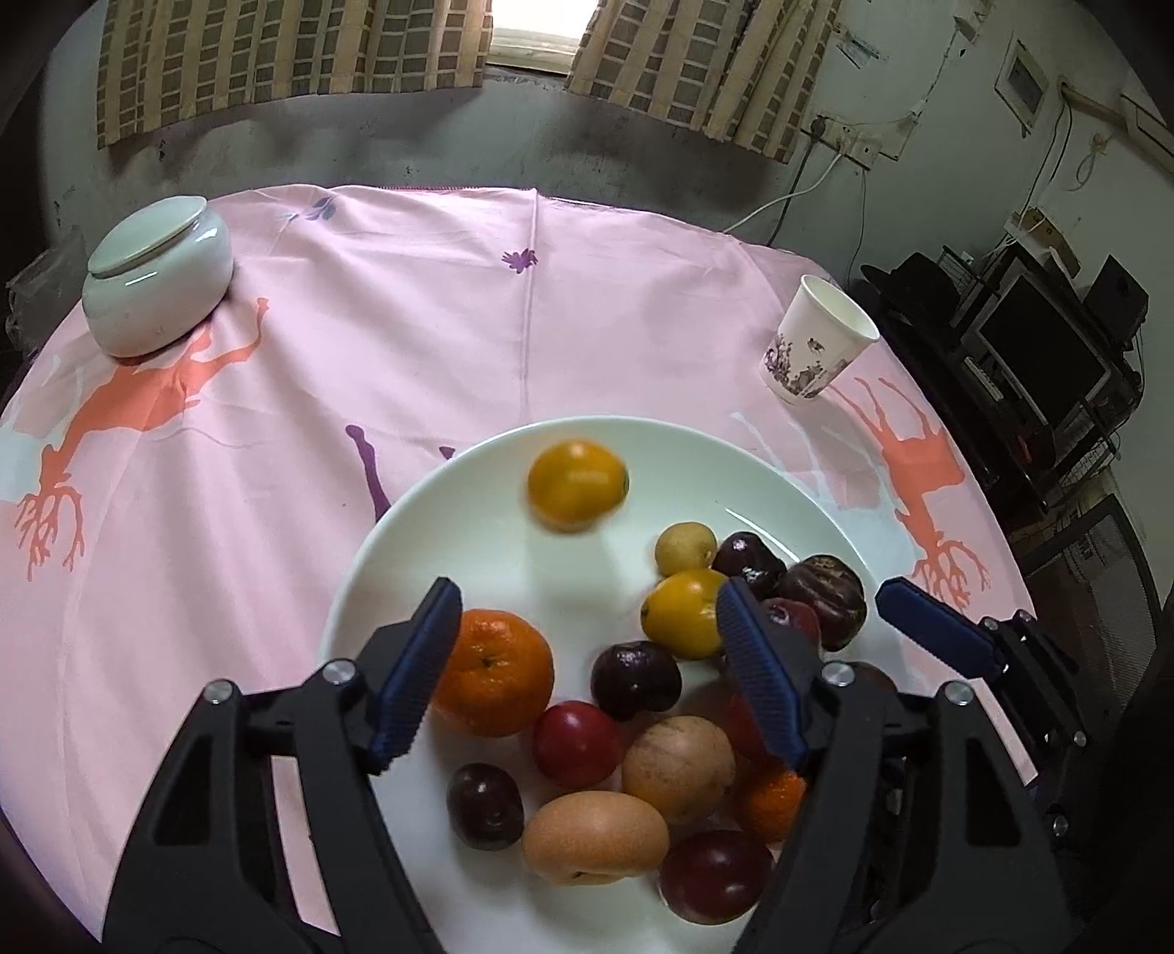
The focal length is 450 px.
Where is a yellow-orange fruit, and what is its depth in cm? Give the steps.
Location: (577, 485)
Opposite edges: (531, 513), (615, 454)
Apparent span = sqrt((615 - 531)^2 + (513 - 454)^2) = 103 px
Real span ≈ 4.3 cm
Depth = focal length * real span / apparent span = 450 * 4.3 / 103 = 18.8 cm
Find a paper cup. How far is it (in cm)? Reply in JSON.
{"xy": [817, 348], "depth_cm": 27.8}
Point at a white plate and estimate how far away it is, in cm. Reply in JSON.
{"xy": [469, 544], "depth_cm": 17.7}
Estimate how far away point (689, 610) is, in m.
0.158
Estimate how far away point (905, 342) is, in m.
0.897
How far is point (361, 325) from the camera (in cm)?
25.8
